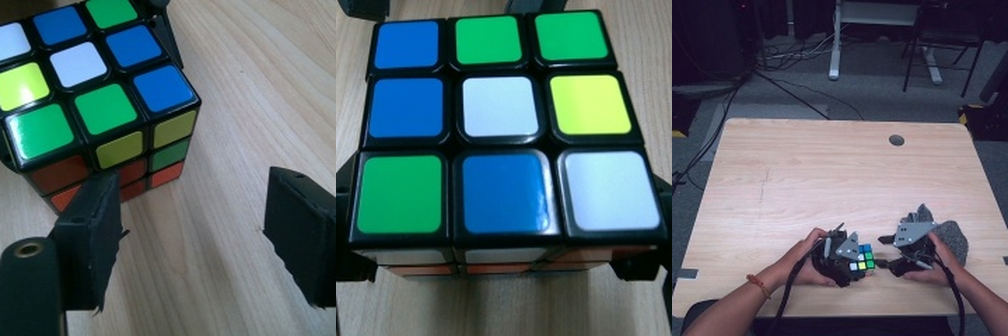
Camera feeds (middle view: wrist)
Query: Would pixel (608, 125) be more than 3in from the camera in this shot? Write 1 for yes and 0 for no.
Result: 0
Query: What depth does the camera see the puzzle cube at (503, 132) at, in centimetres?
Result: From the viewpoint of this photo, the puzzle cube at (503, 132) is 5.5cm away.
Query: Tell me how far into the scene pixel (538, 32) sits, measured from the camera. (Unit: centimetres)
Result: From the viewpoint of this photo, pixel (538, 32) is 6.4cm away.
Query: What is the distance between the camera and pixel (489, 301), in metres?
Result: The camera is separated from pixel (489, 301) by 0.102m.
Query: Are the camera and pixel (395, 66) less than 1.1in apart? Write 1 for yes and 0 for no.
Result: 0
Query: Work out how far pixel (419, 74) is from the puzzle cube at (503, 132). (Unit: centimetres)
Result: The puzzle cube at (503, 132) lies at a distance from pixel (419, 74) of about 2.1cm.
